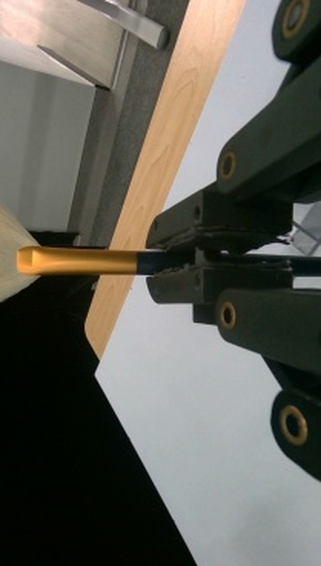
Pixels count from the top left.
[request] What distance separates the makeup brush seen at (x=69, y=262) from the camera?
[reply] About 0.1 meters.
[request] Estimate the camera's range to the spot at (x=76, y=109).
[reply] About 1.5 meters from the camera.
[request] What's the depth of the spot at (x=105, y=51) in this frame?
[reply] About 1.6 meters.
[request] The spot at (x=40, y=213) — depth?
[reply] Somewhere near 1.7 meters.
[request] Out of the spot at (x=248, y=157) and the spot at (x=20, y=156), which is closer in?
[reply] The closer one is the spot at (x=248, y=157).
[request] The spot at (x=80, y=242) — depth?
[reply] Approximately 1.9 meters.
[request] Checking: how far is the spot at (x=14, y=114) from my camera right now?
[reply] Looks like 1.4 meters.
